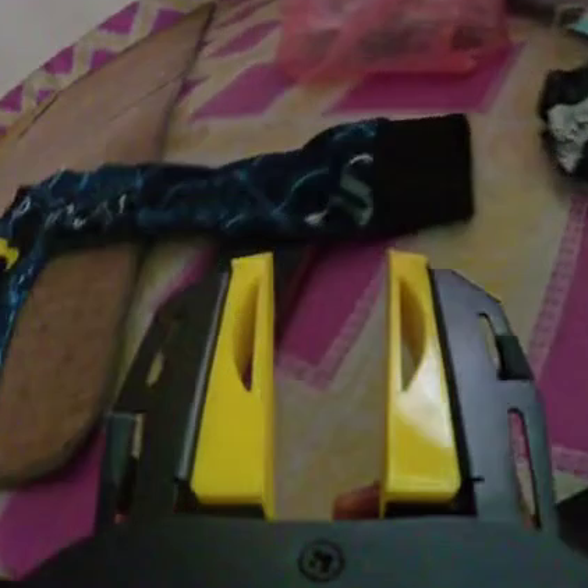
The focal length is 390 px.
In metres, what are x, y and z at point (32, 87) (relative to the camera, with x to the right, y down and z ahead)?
(-1.726, -1.281, 2.002)

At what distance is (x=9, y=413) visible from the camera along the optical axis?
438 mm

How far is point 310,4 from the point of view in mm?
504

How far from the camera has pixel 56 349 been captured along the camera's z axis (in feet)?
1.53

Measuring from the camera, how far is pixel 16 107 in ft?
6.84

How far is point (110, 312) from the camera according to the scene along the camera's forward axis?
459 millimetres

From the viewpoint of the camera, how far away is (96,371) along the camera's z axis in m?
0.41

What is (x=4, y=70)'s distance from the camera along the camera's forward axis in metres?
1.88

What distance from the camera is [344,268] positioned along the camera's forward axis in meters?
0.35

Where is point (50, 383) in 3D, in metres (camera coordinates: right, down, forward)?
(-0.302, 0.116, 0.433)

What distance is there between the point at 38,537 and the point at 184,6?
2367mm

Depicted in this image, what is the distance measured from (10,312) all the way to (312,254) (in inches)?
20.88

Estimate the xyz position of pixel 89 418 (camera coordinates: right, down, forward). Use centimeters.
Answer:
(-21.1, 13.1, 36.9)

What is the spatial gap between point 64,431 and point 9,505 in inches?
4.87

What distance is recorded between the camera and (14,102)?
6.743ft
